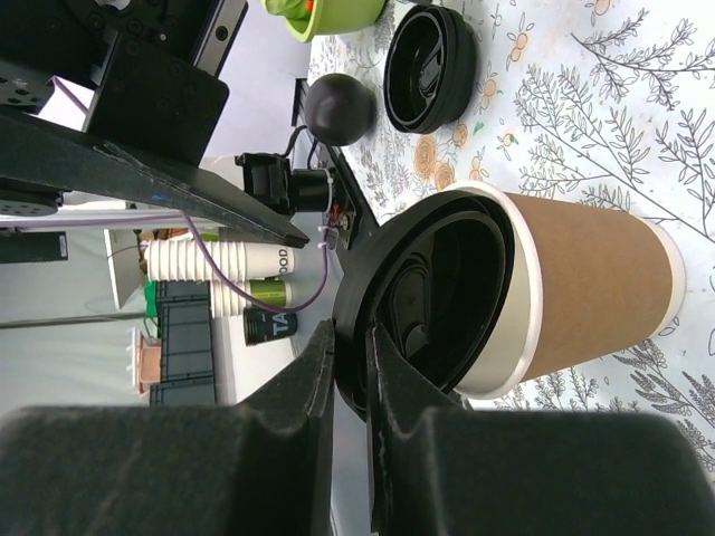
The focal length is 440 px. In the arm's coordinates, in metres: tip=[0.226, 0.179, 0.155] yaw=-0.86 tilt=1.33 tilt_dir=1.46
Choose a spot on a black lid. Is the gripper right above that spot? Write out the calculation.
Black lid: at (430, 296)
Going straight down, the gripper lands at: (653, 305)
Gap right in the image ≈ -0.016 m
Gap up in the image ≈ 0.007 m
Image right, in the arm's axes = (cos(yaw), sin(yaw)) = (cos(-0.86), sin(-0.86)) = (0.652, -0.758)
Image up, in the arm's axes = (-sin(yaw), cos(yaw)) = (0.758, 0.652)
Move = gap right · image right + gap up · image up = -0.016 · (0.652, -0.758) + 0.007 · (0.758, 0.652) = (-0.005, 0.017) m
Target = tip + move = (0.226, 0.179) + (-0.005, 0.017) = (0.221, 0.196) m
Distance to move = √((-0.005)² + 0.017²) = 0.018 m
Lined up (within 0.02 m)? 0.018 < 0.02, so yes
